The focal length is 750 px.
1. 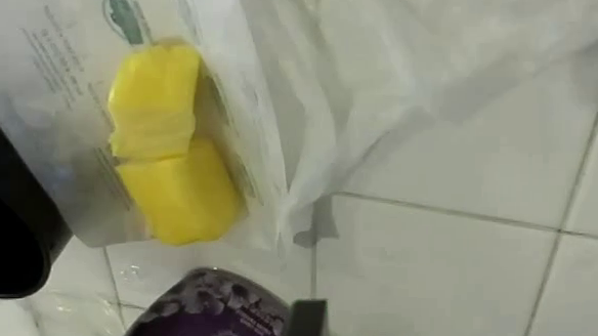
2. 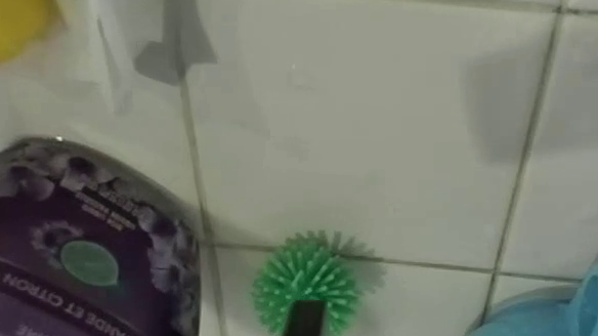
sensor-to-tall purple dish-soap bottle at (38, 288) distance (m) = 0.229
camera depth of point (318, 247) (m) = 0.268
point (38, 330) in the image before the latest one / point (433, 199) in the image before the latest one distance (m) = 0.269
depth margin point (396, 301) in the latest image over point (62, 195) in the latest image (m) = 0.045
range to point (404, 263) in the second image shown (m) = 0.281
